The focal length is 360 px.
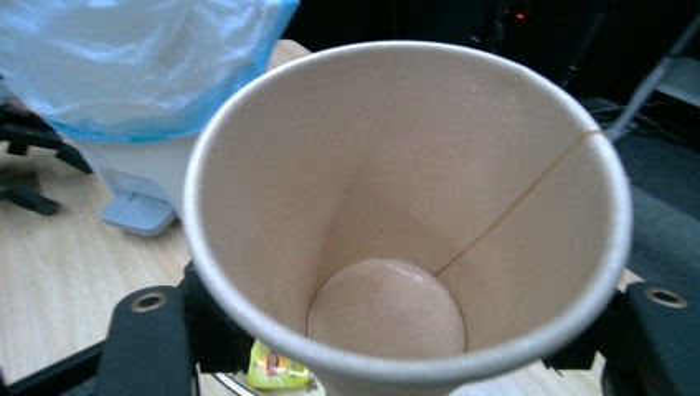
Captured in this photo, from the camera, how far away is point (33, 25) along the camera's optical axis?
0.730 feet

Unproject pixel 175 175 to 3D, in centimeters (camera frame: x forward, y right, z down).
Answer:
(32.8, -15.8, -2.1)

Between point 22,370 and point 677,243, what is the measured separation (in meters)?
1.720

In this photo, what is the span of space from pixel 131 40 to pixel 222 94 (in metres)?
0.070

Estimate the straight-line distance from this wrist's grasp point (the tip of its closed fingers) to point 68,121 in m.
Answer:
0.287

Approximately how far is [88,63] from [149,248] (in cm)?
19.1

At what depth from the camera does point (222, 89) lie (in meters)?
0.282

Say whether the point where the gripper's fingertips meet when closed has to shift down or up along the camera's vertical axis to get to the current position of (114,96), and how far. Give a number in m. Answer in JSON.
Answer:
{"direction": "up", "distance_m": 0.081}

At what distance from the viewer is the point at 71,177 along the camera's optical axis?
0.424m

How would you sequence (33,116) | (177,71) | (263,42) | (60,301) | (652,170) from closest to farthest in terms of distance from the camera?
(177,71) → (263,42) → (60,301) → (33,116) → (652,170)

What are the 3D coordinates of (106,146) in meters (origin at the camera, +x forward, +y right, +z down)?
(0.307, -0.209, -0.046)

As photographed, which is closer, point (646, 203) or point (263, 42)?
point (263, 42)

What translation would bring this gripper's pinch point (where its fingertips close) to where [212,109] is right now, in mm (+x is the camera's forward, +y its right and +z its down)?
(177, -119, -81)

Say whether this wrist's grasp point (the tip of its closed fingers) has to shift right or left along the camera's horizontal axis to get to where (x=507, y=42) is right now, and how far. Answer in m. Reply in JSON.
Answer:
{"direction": "right", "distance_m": 0.823}

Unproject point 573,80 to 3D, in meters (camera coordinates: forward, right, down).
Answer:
(1.799, 1.140, -0.603)

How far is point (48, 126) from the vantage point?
407mm

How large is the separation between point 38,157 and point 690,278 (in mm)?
1689

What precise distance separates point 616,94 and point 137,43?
2.132 m

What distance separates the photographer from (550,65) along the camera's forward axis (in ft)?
5.276

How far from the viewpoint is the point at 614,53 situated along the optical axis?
163.7 centimetres

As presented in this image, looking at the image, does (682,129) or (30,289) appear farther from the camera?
(682,129)

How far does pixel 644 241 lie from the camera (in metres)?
1.253

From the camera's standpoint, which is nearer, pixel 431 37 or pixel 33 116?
pixel 33 116

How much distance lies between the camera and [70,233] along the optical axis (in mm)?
370

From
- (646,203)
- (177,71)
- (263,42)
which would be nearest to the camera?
(177,71)

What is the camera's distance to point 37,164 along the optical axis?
0.435m

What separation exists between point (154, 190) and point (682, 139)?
2.166m
